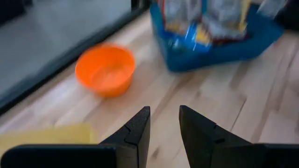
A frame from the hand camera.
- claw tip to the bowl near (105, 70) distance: 265 millimetres
